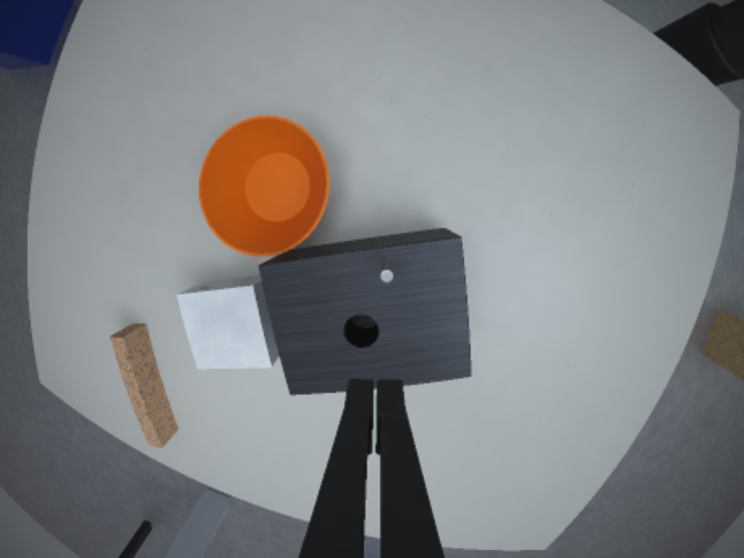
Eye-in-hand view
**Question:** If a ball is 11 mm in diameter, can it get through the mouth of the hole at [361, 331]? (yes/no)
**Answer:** Yes.

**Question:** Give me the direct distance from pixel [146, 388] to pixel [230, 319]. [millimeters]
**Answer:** 136

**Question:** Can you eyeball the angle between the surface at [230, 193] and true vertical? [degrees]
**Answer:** 30

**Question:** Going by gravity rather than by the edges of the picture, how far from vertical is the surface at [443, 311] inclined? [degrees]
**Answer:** 90

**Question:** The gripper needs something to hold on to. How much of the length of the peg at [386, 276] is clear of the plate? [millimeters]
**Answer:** 31

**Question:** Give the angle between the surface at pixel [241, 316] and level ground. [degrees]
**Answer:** 0

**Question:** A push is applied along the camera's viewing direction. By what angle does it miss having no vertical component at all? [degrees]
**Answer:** 77

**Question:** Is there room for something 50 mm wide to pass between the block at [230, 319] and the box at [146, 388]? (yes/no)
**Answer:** Yes.

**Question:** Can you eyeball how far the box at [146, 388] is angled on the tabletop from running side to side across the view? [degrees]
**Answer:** 86

